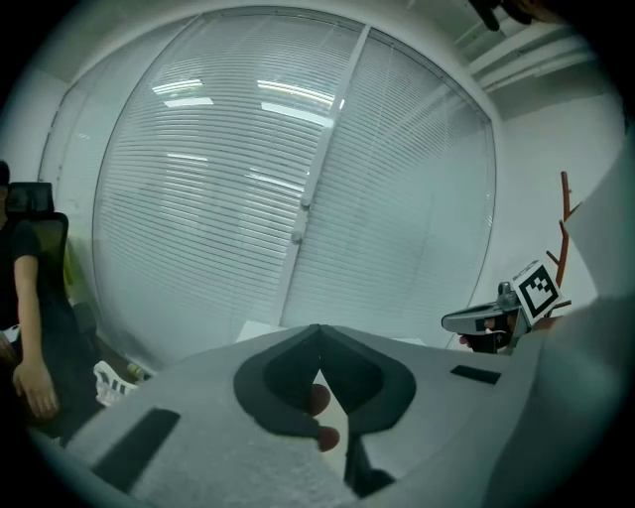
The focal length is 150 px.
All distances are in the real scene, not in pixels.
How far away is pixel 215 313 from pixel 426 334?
1.001 m

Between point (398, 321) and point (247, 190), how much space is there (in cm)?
79.0

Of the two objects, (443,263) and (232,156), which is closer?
(232,156)

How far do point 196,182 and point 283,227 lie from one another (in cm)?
33.7

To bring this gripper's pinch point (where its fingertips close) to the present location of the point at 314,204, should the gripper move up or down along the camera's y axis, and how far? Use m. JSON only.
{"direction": "up", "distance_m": 0.205}

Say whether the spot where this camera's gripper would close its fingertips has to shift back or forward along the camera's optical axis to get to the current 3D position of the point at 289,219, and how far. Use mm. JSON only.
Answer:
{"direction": "forward", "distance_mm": 342}

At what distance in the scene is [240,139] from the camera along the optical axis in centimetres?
38.4

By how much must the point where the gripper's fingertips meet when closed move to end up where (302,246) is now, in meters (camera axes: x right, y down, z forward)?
(-0.060, -0.072, 0.369)

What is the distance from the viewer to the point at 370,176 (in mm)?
474

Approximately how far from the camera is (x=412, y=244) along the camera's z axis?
0.541 meters

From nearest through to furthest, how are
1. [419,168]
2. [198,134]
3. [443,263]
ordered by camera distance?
[198,134]
[419,168]
[443,263]

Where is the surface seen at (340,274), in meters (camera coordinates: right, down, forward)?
(0.079, 0.077, 0.516)

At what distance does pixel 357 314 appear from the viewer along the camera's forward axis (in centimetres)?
55.3

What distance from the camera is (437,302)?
24.25 inches

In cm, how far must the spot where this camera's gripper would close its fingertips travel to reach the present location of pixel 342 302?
45.3

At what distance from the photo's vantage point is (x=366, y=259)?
1.712 feet

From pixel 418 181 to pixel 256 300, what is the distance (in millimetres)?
762

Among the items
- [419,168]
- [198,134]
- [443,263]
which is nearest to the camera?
[198,134]

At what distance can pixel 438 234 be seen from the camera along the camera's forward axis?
55.4cm

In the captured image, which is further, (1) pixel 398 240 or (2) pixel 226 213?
(1) pixel 398 240

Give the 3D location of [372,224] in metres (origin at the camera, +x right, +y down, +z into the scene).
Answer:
(0.191, -0.098, 0.504)

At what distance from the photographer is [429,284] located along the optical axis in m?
0.587

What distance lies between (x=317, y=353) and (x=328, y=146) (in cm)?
54.5

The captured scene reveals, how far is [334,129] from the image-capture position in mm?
426

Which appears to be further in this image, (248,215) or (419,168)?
(419,168)

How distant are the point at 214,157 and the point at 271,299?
1.686ft

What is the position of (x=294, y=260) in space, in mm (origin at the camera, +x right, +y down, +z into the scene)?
(-76, 26, 470)
